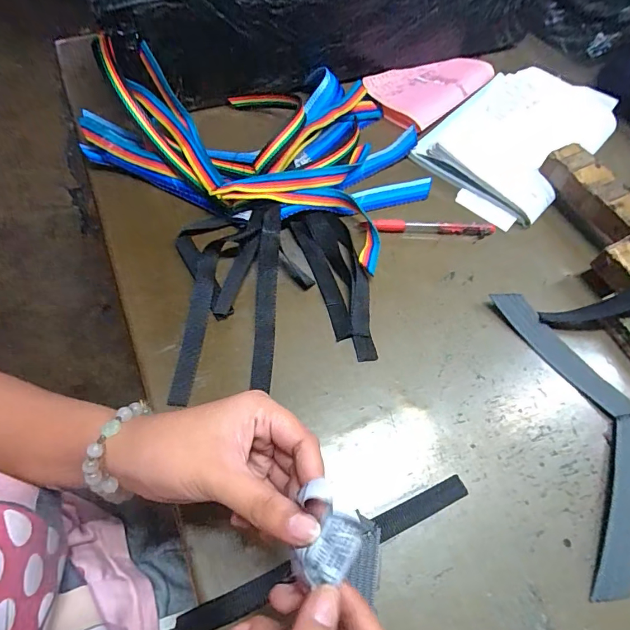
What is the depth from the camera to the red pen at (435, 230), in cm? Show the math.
Edges: (358, 225), (494, 232)
Actual size across the line of sight ≈ 13.4 cm
Size in pixels = √((494 − 358)² + (232 − 225)²) = 136 px
Focal length ≈ 410 px
Depth = focal length × actual size ÷ size in pixels = 410 × 13.4 ÷ 136 = 40.4 cm
